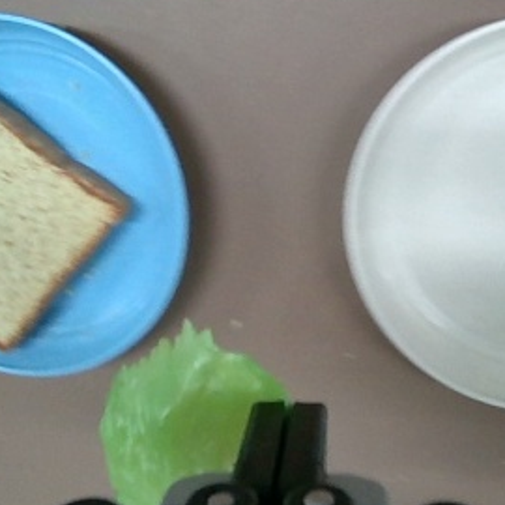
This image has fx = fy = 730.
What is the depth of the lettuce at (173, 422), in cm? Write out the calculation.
True span ≈ 4.7 cm
Endpoints: (109, 472), (255, 361)
Span in pixels = √((255 − 109)² + (472 − 361)²) = 183 px
Distance = focal length × true span ÷ span in pixels = 730 × 4.7 ÷ 183 = 18.7 cm
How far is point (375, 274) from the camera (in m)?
0.369
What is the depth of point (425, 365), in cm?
37.0
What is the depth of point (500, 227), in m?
0.368
